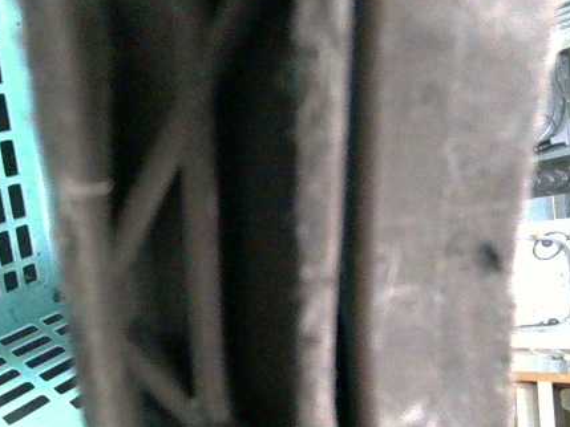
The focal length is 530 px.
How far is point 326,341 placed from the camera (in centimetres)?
5.0

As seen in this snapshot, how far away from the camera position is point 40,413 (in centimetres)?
24.0

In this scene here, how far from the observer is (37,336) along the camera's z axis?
30.3 cm

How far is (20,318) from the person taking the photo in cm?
31.2

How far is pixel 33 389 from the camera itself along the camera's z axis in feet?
0.843

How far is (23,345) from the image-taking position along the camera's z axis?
0.962 feet

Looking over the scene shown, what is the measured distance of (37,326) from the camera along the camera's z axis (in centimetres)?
31.3
